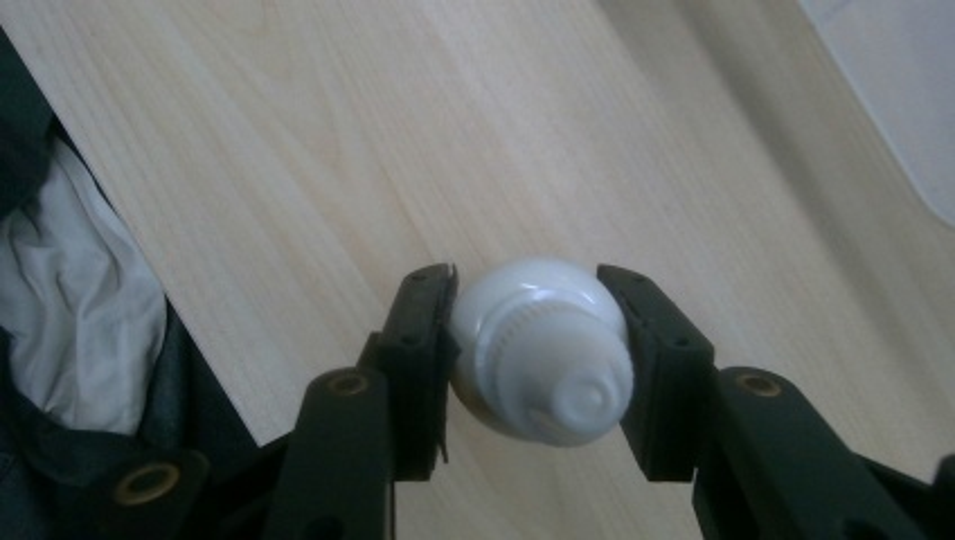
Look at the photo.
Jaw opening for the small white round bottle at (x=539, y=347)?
approximately 28mm
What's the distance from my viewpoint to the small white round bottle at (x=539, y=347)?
approximately 72mm
